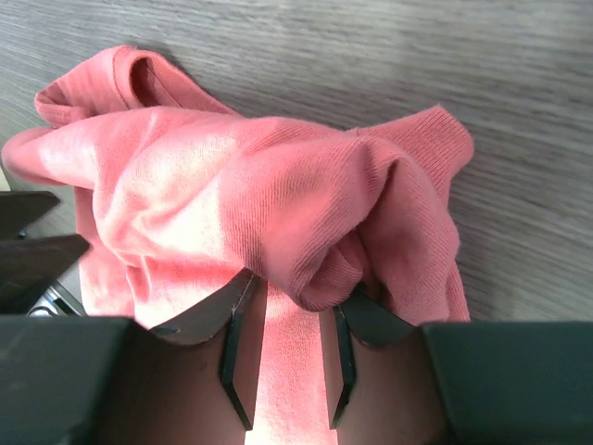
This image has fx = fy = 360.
Q1. Is point (145, 84) less than 3 in out from the lens?
A1. no

Q2. What's the camera depth reading for point (10, 271)? Answer in inches.
A2. 7.2

Q3. Which is at less depth: point (53, 31) or point (281, 162)?
A3. point (281, 162)

